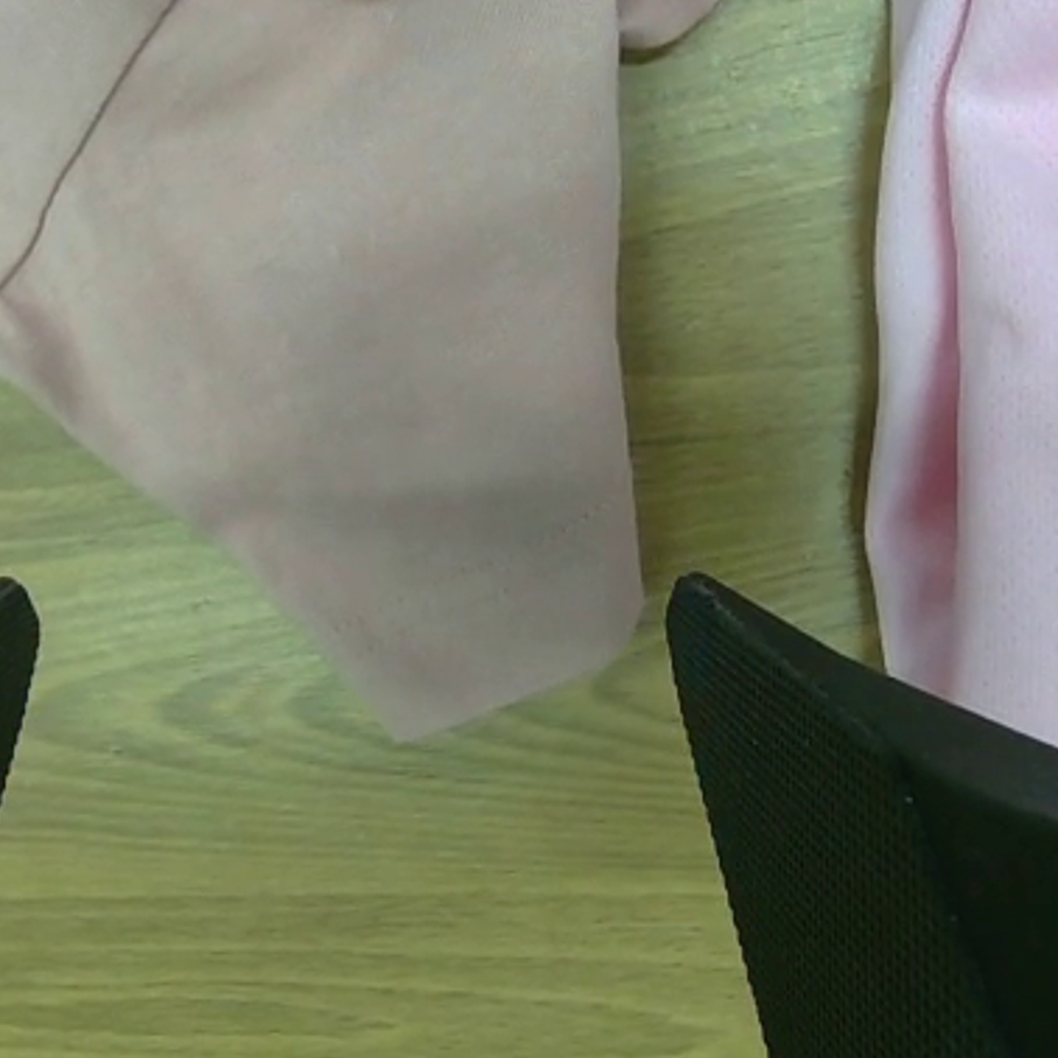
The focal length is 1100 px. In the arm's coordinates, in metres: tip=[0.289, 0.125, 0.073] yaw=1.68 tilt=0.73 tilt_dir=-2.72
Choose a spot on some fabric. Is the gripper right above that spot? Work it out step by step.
Fabric: at (191, 104)
Going straight down, the gripper lands at: (439, 508)
Gap right in the picture ≈ -0.045 m
Gap up in the picture ≈ 0.073 m
Picture right, in the arm's axes = (cos(yaw), sin(yaw)) = (cos(1.68), sin(1.68)) = (-0.109, 0.994)
Picture up, in the arm's axes = (-sin(yaw), cos(yaw)) = (-0.994, -0.109)
Move = gap right · picture right + gap up · picture up = -0.045 · (-0.109, 0.994) + 0.073 · (-0.994, -0.109) = (-0.068, -0.053) m
Target = tip + move = (0.289, 0.125) + (-0.068, -0.053) = (0.221, 0.072) m
Length of the move = √((-0.068)² + (-0.053)²) = 0.086 m
Lined up (within 0.02 m)? 0.086 ≥ 0.02, so no
